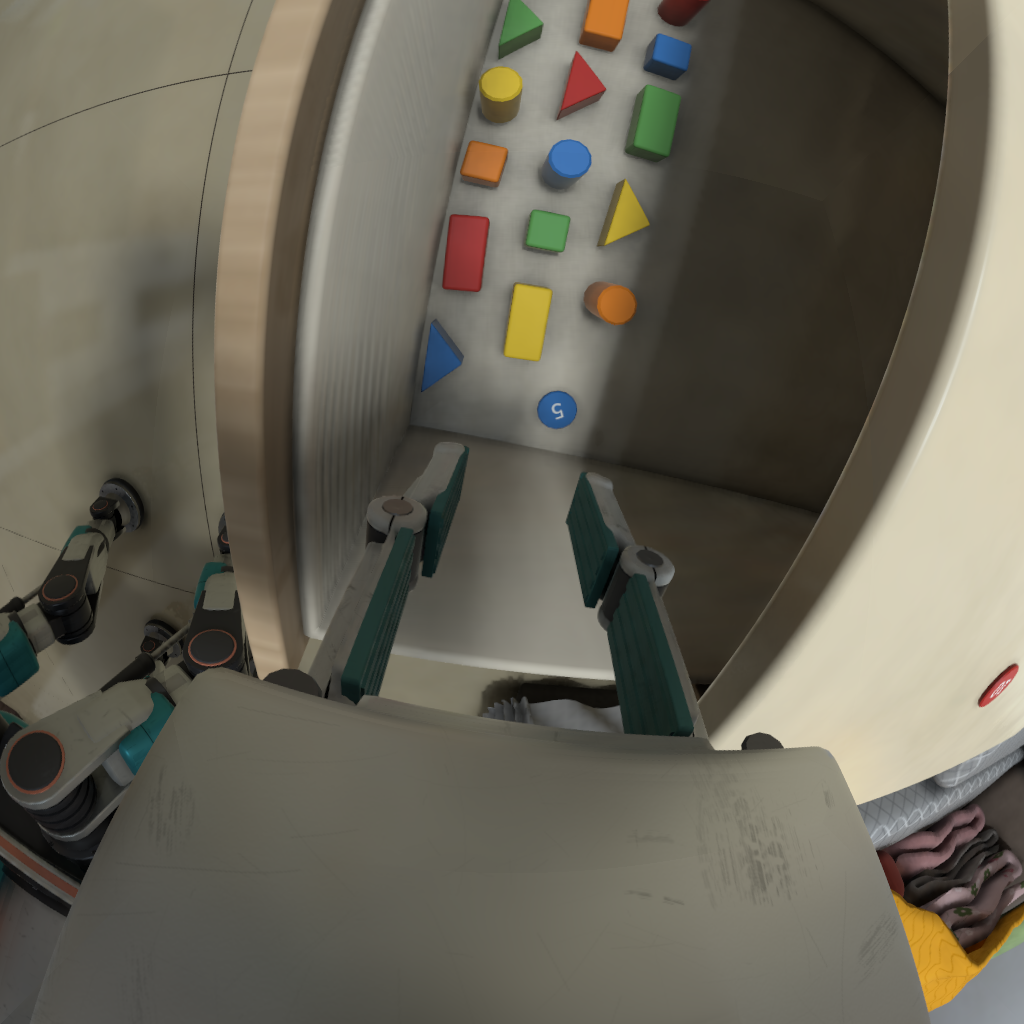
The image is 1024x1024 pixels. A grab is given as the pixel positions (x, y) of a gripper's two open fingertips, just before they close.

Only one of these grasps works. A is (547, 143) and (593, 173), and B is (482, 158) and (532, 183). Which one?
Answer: A

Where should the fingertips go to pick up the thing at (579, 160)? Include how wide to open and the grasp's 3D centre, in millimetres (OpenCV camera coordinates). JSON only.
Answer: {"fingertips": [[534, 149], [592, 185]], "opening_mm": 51, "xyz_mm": [38, -252, 269]}

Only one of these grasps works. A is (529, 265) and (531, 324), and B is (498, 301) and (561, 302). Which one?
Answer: B

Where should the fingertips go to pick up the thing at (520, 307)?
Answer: [[494, 314], [557, 324]]

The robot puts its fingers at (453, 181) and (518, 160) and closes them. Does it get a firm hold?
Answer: Yes

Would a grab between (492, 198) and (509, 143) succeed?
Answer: Yes

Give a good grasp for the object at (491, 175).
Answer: [[452, 161], [517, 174]]

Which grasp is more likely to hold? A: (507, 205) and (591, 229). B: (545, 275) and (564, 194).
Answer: A

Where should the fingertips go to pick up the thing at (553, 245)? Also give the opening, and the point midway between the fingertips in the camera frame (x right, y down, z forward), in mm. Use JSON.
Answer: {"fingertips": [[512, 226], [577, 239]], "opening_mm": 52, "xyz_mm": [26, -220, 315]}

